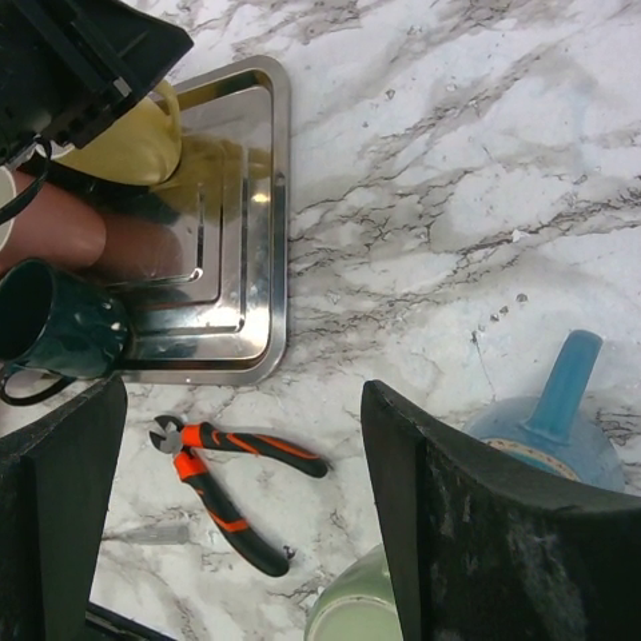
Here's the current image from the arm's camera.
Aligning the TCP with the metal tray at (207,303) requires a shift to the left.
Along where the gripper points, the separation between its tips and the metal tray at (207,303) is 20.8 cm.
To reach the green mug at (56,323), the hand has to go left.
